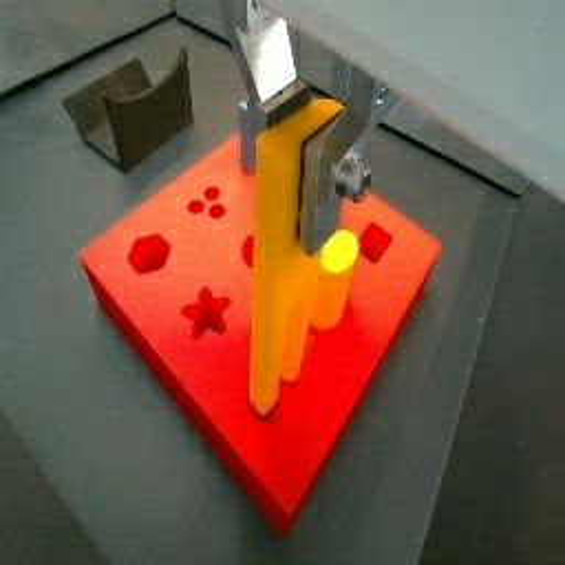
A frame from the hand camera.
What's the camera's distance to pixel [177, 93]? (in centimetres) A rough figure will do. 44 centimetres
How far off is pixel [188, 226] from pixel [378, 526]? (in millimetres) 235 millimetres
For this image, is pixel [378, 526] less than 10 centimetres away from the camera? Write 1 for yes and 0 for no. 0
